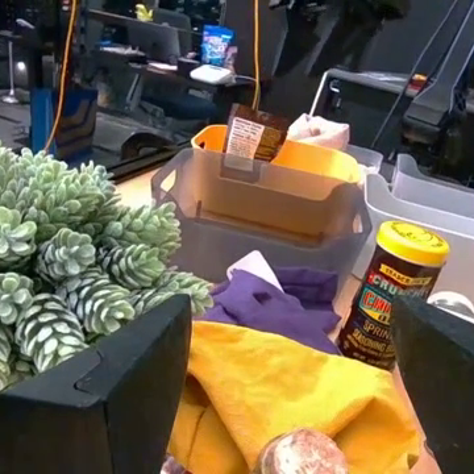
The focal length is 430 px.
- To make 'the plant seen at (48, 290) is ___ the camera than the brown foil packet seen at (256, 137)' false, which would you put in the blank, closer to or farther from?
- Farther from
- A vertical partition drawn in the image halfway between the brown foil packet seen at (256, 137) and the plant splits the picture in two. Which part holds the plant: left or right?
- Left
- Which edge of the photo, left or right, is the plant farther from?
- Right
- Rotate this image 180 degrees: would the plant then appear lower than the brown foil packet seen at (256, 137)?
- No
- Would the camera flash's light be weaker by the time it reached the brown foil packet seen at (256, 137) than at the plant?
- Yes
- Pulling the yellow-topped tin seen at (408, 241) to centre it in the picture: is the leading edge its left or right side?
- Left
